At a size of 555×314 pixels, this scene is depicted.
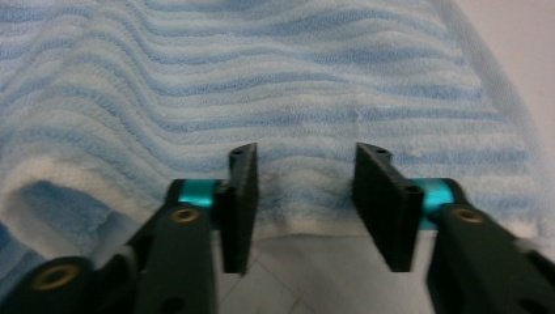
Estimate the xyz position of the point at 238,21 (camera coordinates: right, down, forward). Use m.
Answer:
(-0.020, -0.070, 0.148)

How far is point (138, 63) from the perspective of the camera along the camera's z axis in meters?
0.106

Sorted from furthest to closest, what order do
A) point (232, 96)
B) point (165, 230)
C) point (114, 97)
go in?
point (232, 96), point (114, 97), point (165, 230)

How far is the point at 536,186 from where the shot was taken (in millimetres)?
114

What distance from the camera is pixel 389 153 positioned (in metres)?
0.087

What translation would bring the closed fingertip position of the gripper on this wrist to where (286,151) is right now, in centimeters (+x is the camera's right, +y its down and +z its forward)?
(-0.5, -0.9, 0.6)

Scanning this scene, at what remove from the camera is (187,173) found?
0.094 meters

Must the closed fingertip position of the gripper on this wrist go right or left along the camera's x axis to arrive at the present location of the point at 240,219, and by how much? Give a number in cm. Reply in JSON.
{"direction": "left", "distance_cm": 1.8}

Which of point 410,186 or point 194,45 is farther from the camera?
point 194,45

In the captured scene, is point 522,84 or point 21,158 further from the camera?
point 522,84

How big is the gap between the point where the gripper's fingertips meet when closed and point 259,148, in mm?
20

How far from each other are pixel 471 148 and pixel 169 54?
0.144 metres

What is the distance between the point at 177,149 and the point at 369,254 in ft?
0.253

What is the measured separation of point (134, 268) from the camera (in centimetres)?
6.0

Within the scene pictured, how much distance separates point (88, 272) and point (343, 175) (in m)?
0.089

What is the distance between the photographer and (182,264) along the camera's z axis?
5.2cm

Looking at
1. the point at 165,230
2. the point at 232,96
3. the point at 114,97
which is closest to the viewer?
the point at 165,230

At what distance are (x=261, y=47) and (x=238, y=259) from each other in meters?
0.106

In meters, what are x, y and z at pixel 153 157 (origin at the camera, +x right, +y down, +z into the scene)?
(-0.041, 0.000, 0.093)

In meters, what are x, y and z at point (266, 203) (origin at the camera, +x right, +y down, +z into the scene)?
(-0.004, 0.018, 0.108)

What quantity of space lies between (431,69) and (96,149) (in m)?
0.146

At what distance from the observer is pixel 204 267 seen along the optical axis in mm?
52

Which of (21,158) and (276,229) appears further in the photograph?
(276,229)

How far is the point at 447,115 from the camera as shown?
0.128 meters

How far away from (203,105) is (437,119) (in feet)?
0.338

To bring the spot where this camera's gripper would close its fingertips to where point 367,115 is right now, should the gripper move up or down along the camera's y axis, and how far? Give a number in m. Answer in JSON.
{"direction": "up", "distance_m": 0.024}

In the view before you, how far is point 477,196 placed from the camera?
0.350ft
